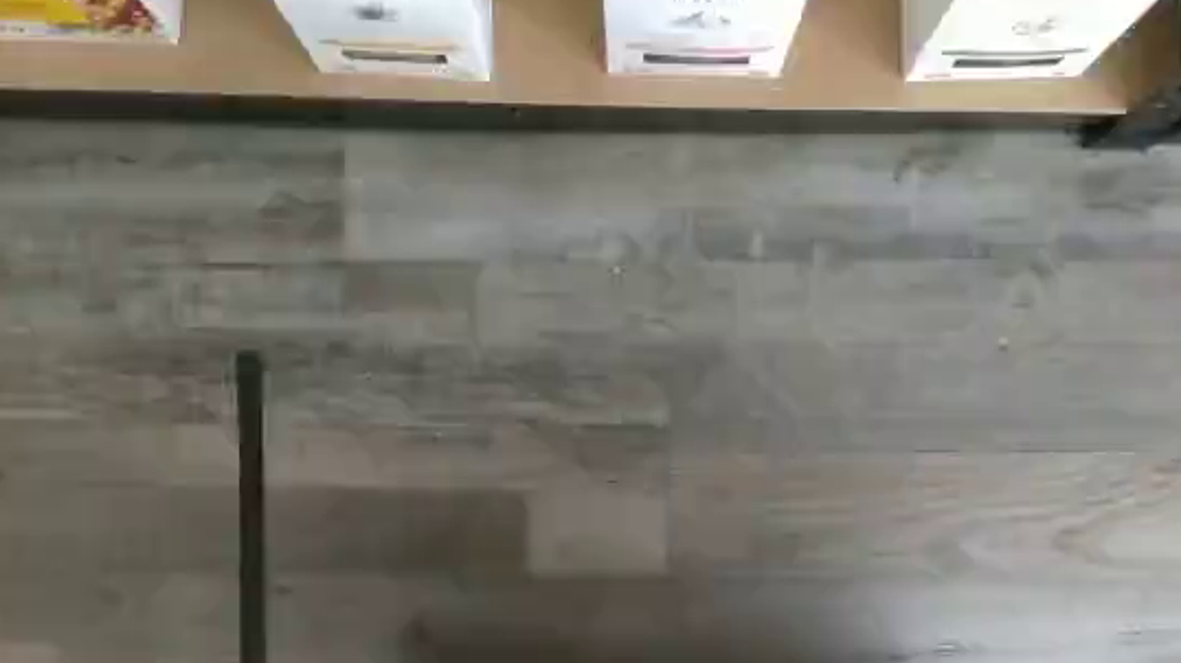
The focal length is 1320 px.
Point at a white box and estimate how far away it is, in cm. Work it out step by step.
Pixel: (980, 23)
Opposite edges: (903, 24), (1131, 24)
Apparent size = 1131 − 903 = 228 px
True size ≈ 14.3 cm
Distance = focal length × true size ÷ apparent size = 1320 × 14.3 ÷ 228 = 82.8 cm
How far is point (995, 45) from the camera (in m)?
0.840
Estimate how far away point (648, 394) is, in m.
0.985
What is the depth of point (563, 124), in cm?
97.7
